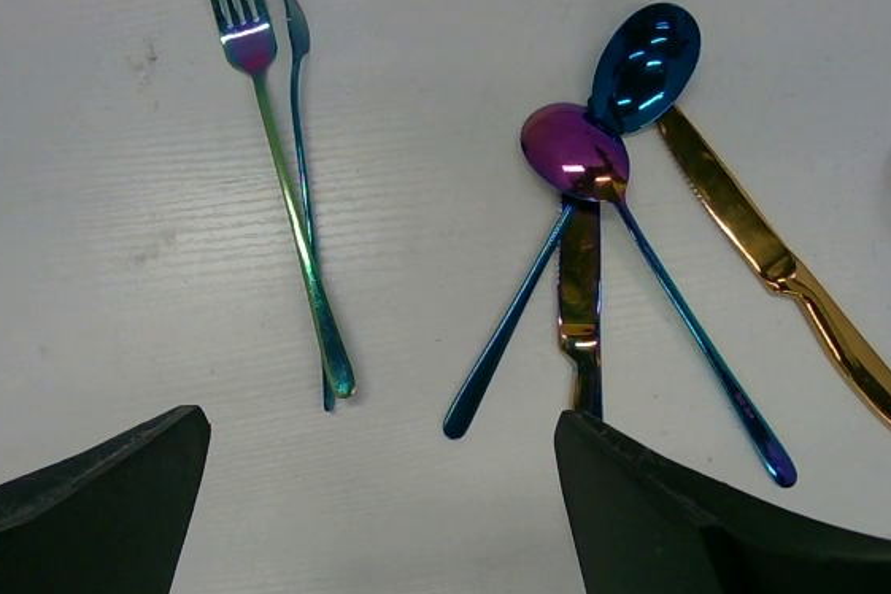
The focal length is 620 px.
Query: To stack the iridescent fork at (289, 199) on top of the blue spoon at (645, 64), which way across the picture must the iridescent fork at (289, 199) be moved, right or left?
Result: Right.
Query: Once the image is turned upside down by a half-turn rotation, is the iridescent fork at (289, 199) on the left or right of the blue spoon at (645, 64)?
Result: Right.
